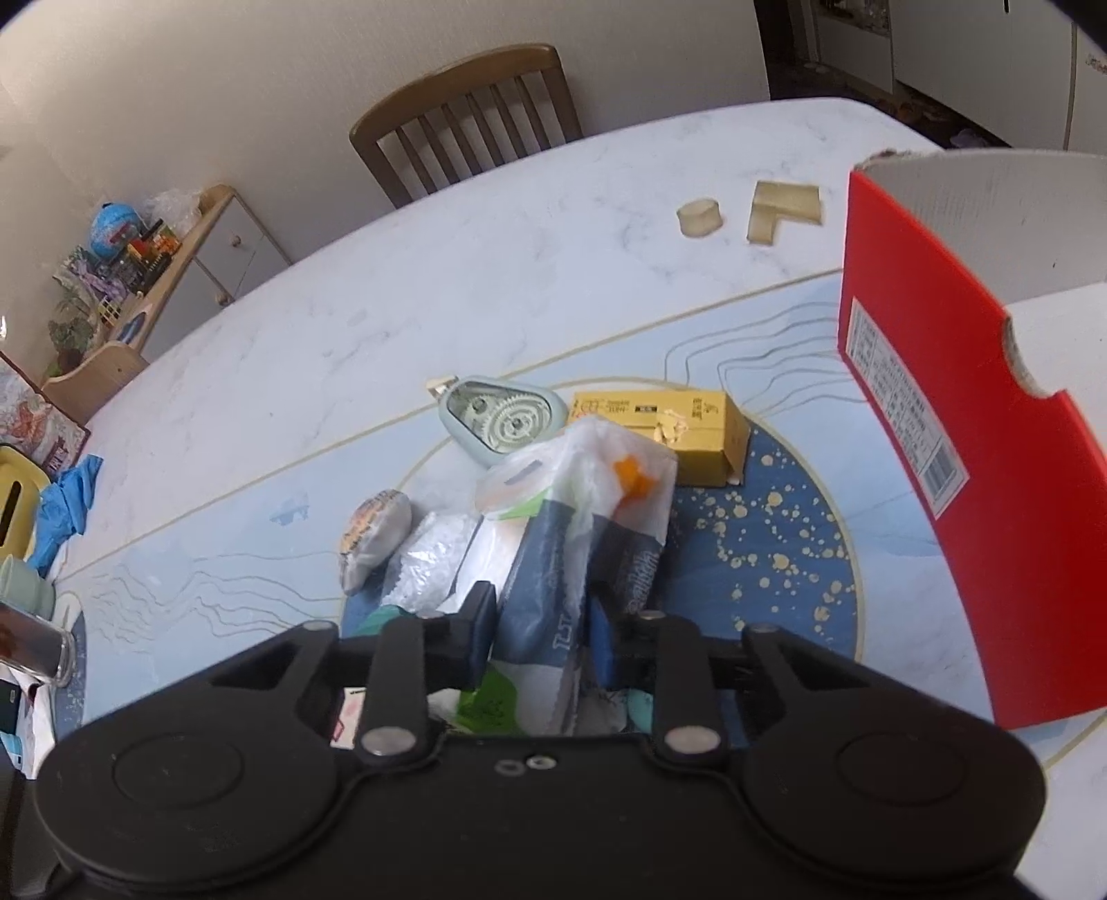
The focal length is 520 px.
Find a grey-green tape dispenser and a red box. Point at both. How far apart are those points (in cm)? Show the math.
Grey-green tape dispenser: pixel (499, 416), depth ≈ 27.1 cm
Red box: pixel (921, 388), depth ≈ 16.3 cm
Offset in the image plane ≈ 17.4 cm
Depth offset = 27.1 - 16.3 = 10.8 cm
Straight-line distance = √(offset in the image plane² + depth offset²) = √(17.4² + 10.8²) = 20.5 cm
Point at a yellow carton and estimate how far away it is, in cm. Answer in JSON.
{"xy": [665, 423], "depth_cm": 21.4}
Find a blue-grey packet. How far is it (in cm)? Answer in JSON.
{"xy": [582, 513], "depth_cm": 13.7}
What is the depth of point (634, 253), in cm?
32.7
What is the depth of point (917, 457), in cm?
18.1
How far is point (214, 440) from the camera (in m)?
0.392
